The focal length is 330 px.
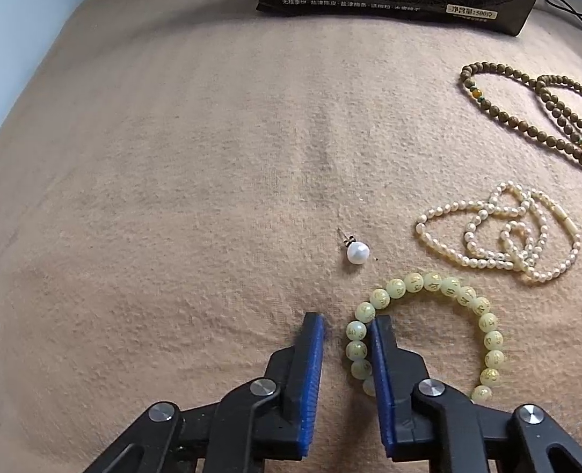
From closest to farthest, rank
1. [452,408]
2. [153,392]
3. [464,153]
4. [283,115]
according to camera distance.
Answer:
1. [452,408]
2. [153,392]
3. [464,153]
4. [283,115]

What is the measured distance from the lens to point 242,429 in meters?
0.064

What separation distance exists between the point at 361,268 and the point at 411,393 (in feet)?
0.206

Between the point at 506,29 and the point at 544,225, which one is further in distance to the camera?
the point at 506,29

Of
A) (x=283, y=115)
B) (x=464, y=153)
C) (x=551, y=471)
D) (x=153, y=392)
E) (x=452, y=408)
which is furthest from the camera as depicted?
(x=283, y=115)

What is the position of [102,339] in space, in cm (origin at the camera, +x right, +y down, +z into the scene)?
(-8.8, 4.5, 12.8)

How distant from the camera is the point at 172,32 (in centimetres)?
23.7

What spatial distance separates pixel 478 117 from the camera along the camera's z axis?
159mm

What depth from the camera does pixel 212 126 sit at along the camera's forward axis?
0.569 ft

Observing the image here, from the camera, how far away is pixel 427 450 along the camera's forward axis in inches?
2.31

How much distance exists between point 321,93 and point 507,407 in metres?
0.183

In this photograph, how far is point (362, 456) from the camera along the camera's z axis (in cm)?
9.8

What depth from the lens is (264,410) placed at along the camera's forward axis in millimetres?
73

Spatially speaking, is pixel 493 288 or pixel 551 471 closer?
pixel 551 471

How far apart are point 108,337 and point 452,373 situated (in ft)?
0.477

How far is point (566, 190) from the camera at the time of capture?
0.433 feet

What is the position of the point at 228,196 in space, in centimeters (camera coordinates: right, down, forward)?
(-2.9, -1.9, 15.2)

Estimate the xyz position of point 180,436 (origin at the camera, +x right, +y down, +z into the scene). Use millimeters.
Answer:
(-28, 46, 65)

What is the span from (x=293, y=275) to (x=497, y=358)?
0.291 ft

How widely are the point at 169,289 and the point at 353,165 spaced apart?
100 millimetres

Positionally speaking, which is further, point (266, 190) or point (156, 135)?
point (156, 135)

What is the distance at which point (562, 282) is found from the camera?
11.2 cm

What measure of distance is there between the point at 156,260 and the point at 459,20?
0.280 meters
